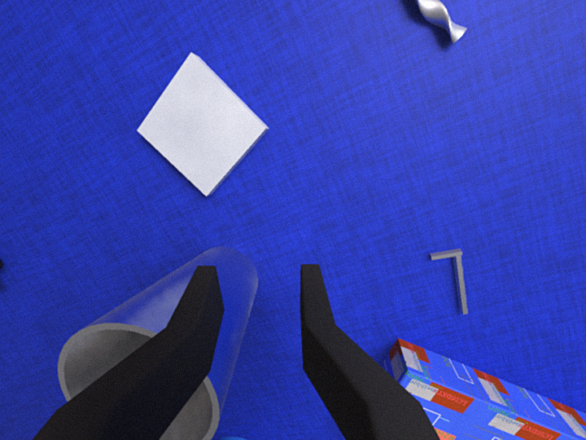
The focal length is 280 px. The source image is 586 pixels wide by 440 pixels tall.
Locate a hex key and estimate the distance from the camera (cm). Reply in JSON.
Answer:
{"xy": [457, 275], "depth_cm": 19.2}

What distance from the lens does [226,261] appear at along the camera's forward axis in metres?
0.189

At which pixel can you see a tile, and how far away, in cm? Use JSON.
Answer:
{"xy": [202, 125], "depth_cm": 18.0}

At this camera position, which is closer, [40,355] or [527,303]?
[527,303]

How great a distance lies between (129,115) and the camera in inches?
7.68

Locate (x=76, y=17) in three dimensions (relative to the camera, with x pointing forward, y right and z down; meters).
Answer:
(0.181, -0.141, -0.131)

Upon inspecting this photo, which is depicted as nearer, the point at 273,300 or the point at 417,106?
the point at 417,106

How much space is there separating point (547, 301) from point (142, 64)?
31.7cm

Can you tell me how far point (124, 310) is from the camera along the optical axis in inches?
4.77

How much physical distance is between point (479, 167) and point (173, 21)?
8.30 inches

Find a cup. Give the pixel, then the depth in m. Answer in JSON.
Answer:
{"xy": [153, 319], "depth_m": 0.116}

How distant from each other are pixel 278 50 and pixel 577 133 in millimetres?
181

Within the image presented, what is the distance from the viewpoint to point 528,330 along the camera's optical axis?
0.201 m

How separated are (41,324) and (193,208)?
207 mm

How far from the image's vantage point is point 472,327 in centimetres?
20.6

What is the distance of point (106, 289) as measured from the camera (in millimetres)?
244

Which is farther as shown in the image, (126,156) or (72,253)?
(72,253)

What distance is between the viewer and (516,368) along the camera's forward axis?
211mm

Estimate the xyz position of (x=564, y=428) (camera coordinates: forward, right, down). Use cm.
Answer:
(18.9, 18.4, 14.1)

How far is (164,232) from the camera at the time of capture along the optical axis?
0.219 metres
